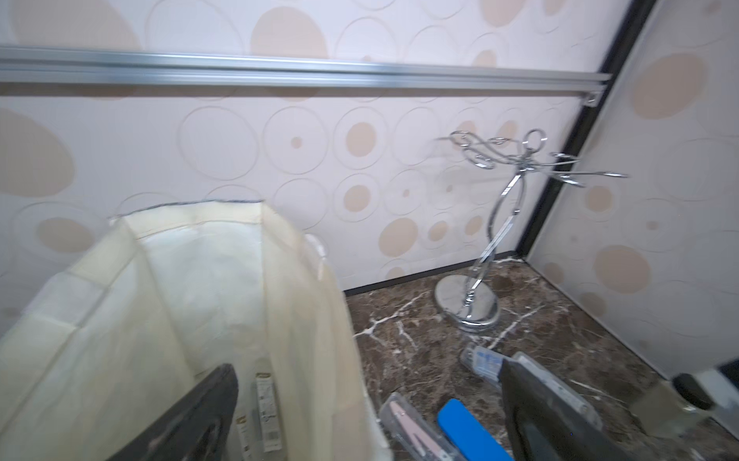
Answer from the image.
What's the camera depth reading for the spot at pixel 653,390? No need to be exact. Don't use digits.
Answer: Forty-one centimetres
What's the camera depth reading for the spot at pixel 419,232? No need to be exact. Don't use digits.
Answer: Sixty-four centimetres
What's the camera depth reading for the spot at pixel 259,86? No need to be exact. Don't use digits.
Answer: Thirty-seven centimetres
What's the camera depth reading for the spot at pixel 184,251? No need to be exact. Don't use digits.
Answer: Thirty-one centimetres
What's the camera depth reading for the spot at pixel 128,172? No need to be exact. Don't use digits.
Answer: Thirty-six centimetres
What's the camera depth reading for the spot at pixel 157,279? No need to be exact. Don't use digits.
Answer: Thirty-one centimetres
